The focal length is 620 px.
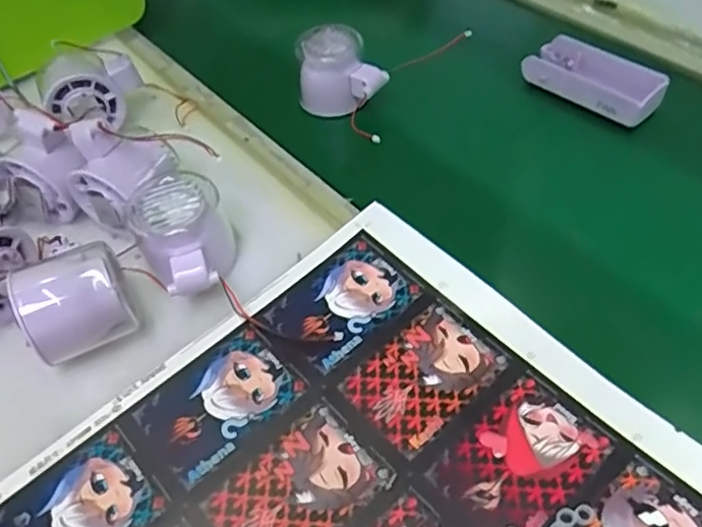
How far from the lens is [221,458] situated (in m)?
0.328

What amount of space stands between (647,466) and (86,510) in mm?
280

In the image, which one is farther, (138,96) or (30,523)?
(138,96)

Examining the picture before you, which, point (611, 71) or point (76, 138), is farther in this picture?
point (611, 71)

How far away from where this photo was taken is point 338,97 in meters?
0.516

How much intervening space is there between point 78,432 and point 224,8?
2.601 feet

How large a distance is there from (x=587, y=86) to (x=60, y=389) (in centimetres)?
43.7

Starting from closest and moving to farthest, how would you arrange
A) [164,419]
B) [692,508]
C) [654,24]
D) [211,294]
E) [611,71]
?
[692,508] < [164,419] < [211,294] < [611,71] < [654,24]

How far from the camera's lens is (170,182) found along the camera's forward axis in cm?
38.8

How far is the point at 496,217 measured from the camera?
26.81 inches

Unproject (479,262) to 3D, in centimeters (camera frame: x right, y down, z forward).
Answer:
(15.0, -0.1, 72.5)

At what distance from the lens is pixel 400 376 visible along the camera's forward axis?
1.139 feet

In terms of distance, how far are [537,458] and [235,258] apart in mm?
225

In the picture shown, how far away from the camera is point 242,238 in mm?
424

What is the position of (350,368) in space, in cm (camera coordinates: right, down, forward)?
(0.0, 5.9, 35.2)

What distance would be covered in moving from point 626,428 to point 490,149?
0.353 metres

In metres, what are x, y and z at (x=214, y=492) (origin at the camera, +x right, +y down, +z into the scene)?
(-0.069, 0.116, 0.316)

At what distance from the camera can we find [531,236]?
0.702 m

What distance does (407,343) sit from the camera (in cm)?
35.9

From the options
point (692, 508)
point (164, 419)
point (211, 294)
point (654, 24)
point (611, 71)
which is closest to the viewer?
point (692, 508)

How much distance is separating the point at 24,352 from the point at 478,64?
41.4 centimetres

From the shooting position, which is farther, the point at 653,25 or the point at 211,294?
the point at 653,25

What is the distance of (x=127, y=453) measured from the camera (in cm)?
33.2
